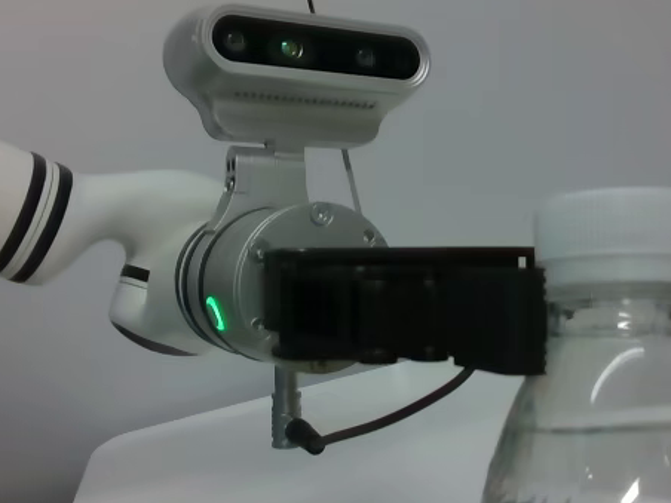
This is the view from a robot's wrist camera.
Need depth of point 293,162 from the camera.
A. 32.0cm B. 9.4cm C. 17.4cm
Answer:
A
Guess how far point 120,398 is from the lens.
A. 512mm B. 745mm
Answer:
B
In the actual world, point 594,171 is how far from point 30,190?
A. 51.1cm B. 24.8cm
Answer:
A
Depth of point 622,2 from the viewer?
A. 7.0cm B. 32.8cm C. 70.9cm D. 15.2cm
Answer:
C
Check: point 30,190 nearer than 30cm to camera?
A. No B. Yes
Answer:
A
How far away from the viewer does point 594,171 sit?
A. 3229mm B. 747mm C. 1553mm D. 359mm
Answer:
B
